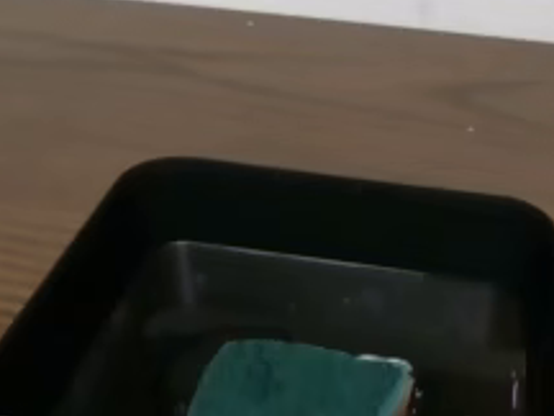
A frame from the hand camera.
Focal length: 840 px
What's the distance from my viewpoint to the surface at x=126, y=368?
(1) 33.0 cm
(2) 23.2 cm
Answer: 1
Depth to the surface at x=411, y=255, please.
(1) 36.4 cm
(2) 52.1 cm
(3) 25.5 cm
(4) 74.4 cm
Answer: 1
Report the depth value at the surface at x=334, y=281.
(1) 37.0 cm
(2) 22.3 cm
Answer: 1
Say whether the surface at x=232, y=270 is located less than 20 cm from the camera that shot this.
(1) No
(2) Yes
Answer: 1
